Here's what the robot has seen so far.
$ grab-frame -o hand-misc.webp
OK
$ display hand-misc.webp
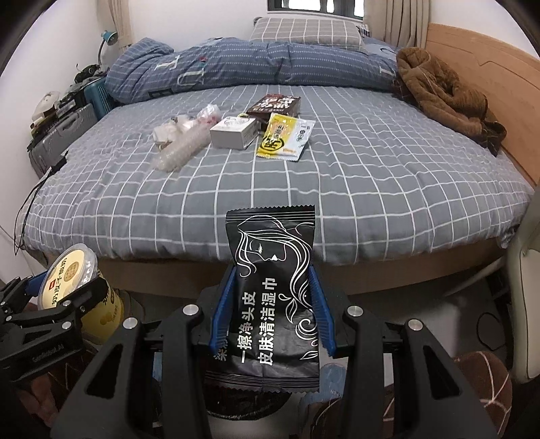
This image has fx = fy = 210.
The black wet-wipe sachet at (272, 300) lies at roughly 10.6 cm from the camera.
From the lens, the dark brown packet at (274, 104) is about 41.8 cm away.
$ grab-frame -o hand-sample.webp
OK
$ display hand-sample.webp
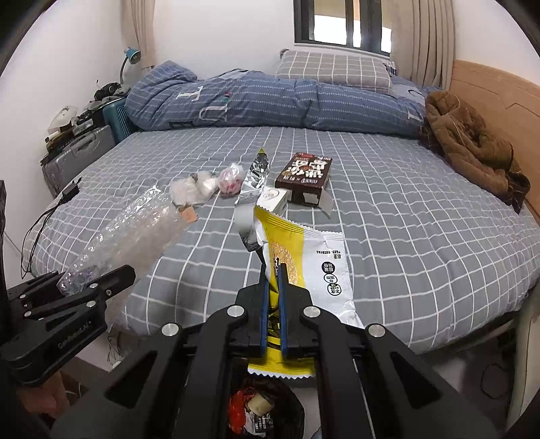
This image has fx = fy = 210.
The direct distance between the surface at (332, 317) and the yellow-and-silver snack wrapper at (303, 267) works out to 5.6 cm.
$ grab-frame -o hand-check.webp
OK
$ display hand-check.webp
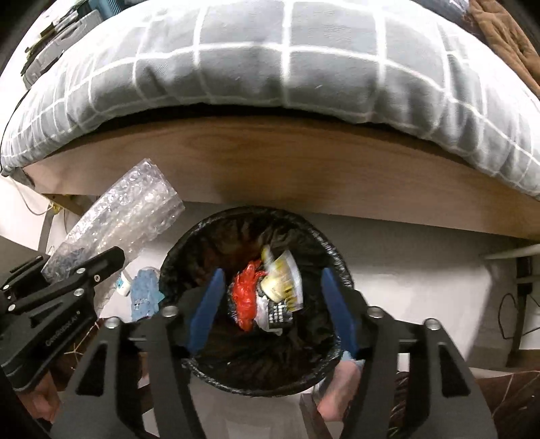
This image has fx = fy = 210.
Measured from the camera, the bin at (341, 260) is 27.0 cm away.
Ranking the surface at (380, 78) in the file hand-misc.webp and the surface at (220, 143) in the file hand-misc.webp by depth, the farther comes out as the surface at (380, 78) in the file hand-misc.webp.
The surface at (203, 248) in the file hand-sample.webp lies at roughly 31.6 cm from the camera.
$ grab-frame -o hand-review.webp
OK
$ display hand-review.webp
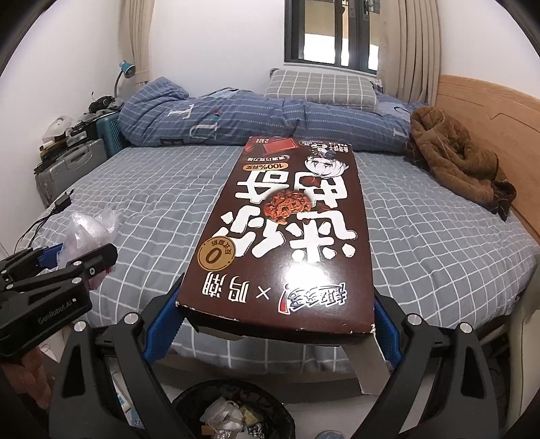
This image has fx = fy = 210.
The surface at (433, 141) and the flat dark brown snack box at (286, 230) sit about 93.7 cm from each other.
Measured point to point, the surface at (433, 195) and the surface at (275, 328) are 72.3 cm apart.
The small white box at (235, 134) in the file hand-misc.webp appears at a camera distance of 34.9 cm.
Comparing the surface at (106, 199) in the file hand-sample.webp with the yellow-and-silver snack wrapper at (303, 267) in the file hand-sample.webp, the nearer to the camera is the yellow-and-silver snack wrapper at (303, 267) in the file hand-sample.webp.
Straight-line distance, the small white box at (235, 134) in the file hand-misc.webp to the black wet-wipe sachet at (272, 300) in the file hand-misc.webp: 32.1 cm.
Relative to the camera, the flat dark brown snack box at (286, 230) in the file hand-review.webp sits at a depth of 10.6 cm.
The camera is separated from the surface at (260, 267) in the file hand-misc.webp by 11.6 cm.
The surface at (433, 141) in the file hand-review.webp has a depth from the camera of 65.5 cm.
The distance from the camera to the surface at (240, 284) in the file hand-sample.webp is 26.0 cm.
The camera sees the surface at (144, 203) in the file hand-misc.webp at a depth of 27.5 cm.
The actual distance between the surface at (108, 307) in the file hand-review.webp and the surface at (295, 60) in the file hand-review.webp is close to 151.9 cm.
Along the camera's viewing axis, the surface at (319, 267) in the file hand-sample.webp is 12.8 cm out.
